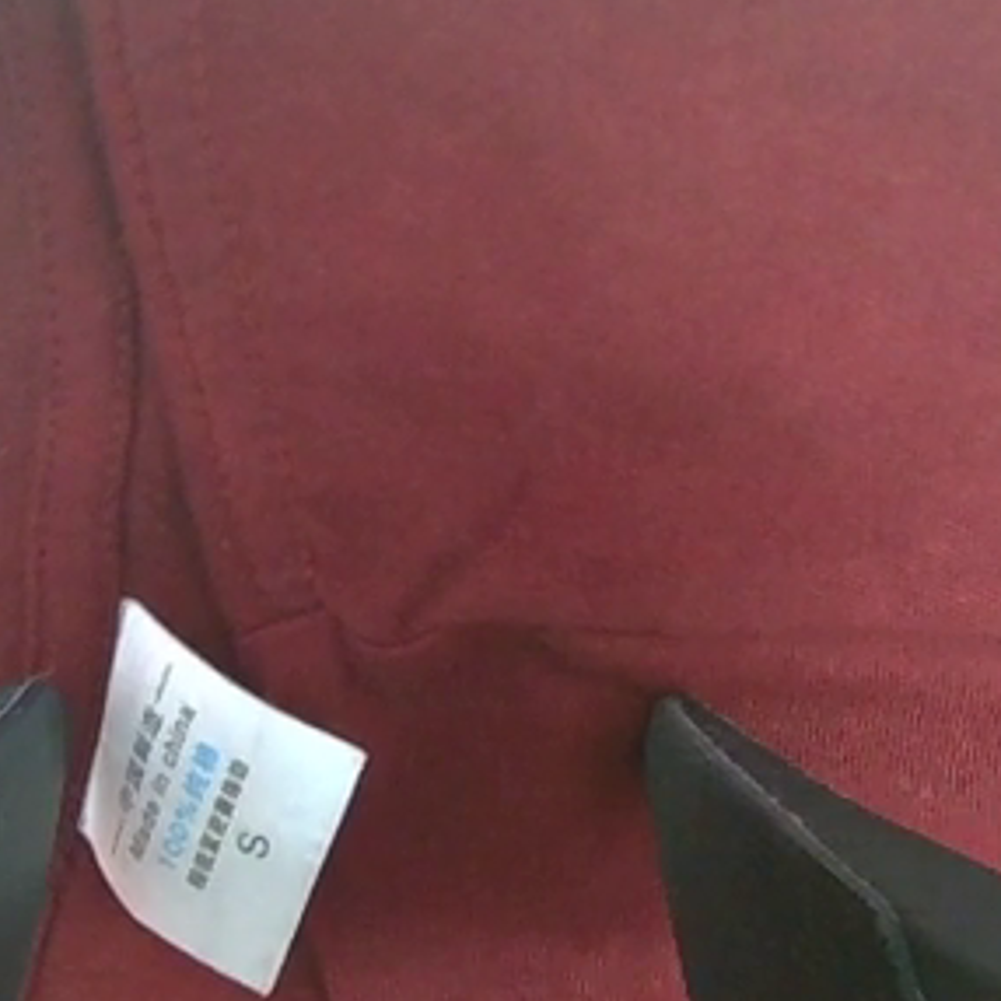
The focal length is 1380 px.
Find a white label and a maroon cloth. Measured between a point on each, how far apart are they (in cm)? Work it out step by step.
White label: pixel (215, 792), depth ≈ 14.7 cm
Maroon cloth: pixel (806, 215), depth ≈ 13.4 cm
Offset in the image plane ≈ 8.3 cm
Depth offset = 14.7 - 13.4 = 1.3 cm
Distance = √(offset in the image plane² + depth offset²) = √(8.3² + 1.3²) = 8.4 cm
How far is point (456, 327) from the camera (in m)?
0.138
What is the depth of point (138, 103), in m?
0.133
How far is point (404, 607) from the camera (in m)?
0.145
